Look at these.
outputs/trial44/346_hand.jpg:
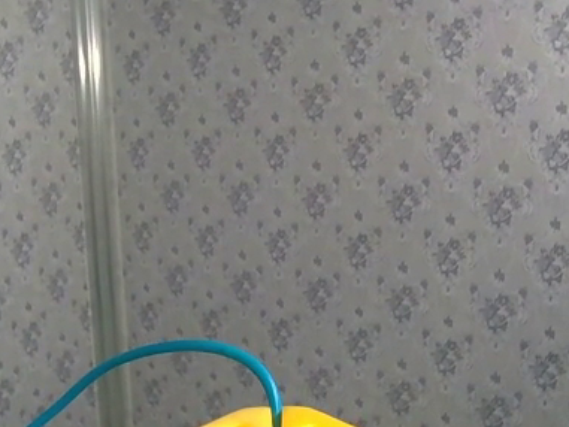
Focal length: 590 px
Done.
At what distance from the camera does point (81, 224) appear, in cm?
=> About 90.7cm.
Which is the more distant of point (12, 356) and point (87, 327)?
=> Point (87, 327).
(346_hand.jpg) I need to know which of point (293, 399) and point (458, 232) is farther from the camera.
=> Point (293, 399).
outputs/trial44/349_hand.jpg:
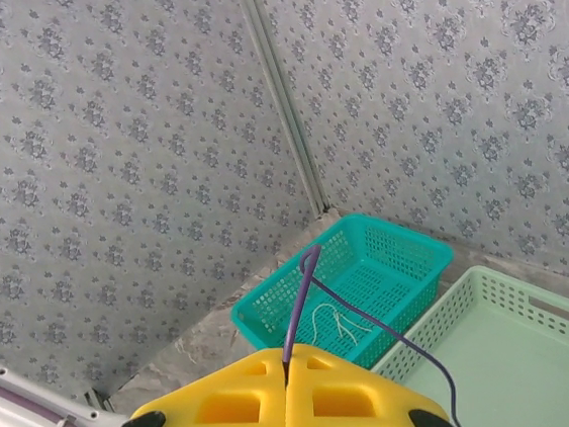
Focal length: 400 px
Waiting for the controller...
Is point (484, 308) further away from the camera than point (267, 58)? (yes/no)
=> No.
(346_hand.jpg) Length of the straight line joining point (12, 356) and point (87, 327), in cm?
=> About 14.8cm.
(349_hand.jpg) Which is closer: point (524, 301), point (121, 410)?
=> Point (524, 301).
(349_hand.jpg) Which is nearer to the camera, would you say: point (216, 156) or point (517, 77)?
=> Point (517, 77).
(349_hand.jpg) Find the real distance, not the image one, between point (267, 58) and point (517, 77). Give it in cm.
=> About 53.6cm.
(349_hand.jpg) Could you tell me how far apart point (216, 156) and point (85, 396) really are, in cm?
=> About 59.4cm.
